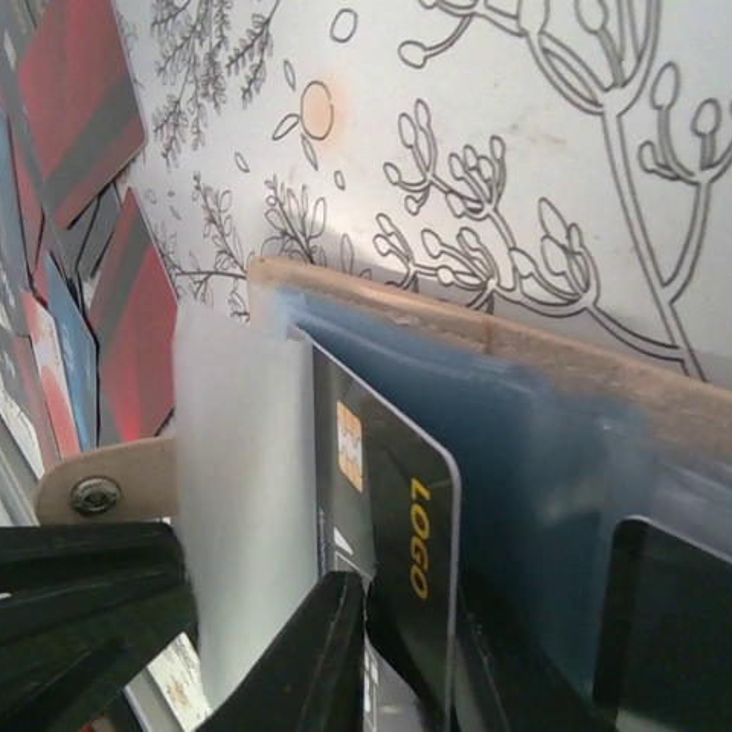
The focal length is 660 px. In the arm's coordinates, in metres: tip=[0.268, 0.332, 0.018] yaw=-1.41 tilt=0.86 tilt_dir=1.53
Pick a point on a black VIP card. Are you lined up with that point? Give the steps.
Black VIP card: pixel (385, 471)
Spot straight below the gripper: (412, 604)
Error right in the image ≈ 0.001 m
Error up in the image ≈ 0.023 m
Image right, in the arm's axes = (cos(yaw), sin(yaw)) = (cos(-1.41), sin(-1.41)) = (0.160, -0.987)
Image up, in the arm's axes = (-sin(yaw), cos(yaw)) = (0.987, 0.160)
Move = error right * image right + error up * image up = 0.001 * (0.160, -0.987) + 0.023 * (0.987, 0.160) = (0.023, 0.003) m
Goal = tip + move = (0.268, 0.332) + (0.023, 0.003) = (0.291, 0.335) m
Distance to move = sqrt(0.023^2 + 0.003^2) = 0.023 m
Lined up (within 0.02 m)? 0.023 >= 0.02, so no
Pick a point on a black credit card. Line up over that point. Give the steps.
Black credit card: pixel (726, 654)
Spot straight below the gripper: (412, 604)
Error right in the image ≈ 0.039 m
Error up in the image ≈ 0.012 m, after correcting for the viewing angle (in raw pixels, the point is below the landing spot)
Image right, in the arm's axes = (cos(yaw), sin(yaw)) = (cos(-1.41), sin(-1.41)) = (0.160, -0.987)
Image up, in the arm's axes = (-sin(yaw), cos(yaw)) = (0.987, 0.160)
Move = error right * image right + error up * image up = 0.039 * (0.160, -0.987) + 0.012 * (0.987, 0.160) = (0.018, -0.037) m
Goal = tip + move = (0.268, 0.332) + (0.018, -0.037) = (0.286, 0.295) m
Distance to move = sqrt(0.018^2 + (-0.037)^2) = 0.041 m
Lined up before moving (within 0.02 m)? 0.041 >= 0.02, so no
